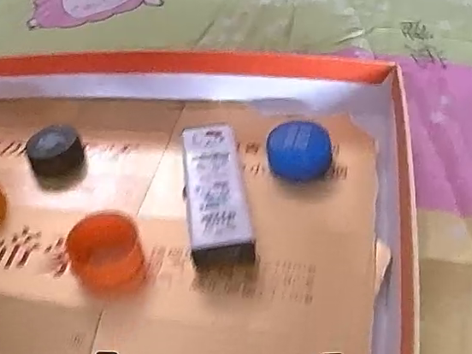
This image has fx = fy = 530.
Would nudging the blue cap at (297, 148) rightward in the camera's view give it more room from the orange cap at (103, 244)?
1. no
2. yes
2
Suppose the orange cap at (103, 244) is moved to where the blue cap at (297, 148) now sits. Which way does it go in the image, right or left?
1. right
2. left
1
